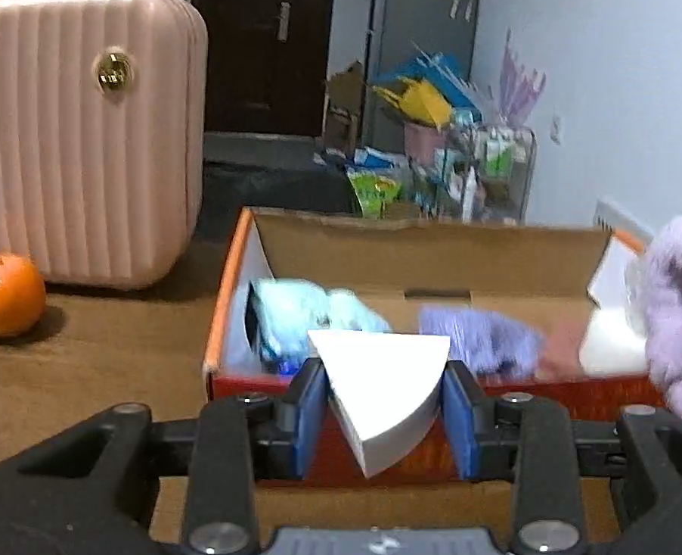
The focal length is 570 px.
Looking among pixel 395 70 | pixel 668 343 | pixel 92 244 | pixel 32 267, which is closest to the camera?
pixel 668 343

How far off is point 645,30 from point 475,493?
137.4 centimetres

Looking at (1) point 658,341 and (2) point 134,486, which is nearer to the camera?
(2) point 134,486

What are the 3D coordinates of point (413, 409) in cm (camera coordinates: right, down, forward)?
(1.8, 3.2, 13.6)

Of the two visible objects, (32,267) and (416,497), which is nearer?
(416,497)

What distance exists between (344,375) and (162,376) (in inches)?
9.38

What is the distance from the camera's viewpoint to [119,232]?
40.7 centimetres

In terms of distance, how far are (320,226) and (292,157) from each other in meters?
3.917

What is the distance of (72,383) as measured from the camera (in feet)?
1.080

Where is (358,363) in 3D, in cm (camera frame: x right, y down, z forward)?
(0.4, 2.3, 14.9)

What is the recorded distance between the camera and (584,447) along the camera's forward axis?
0.093 meters

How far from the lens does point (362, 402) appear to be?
0.139 m

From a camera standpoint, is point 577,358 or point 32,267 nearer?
point 577,358

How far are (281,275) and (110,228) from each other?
0.144 m

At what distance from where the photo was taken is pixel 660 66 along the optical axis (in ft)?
3.758

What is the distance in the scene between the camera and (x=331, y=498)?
0.269 m

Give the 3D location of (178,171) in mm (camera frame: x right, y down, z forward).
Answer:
(-126, -79, 418)

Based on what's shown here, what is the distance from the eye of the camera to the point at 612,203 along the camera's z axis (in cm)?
139.4

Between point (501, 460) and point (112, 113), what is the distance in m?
0.363

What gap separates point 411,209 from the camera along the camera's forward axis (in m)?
2.415

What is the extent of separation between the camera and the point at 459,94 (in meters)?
2.312

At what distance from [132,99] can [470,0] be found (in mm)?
2804

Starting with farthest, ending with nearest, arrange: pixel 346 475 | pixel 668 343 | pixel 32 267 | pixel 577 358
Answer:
1. pixel 32 267
2. pixel 577 358
3. pixel 346 475
4. pixel 668 343
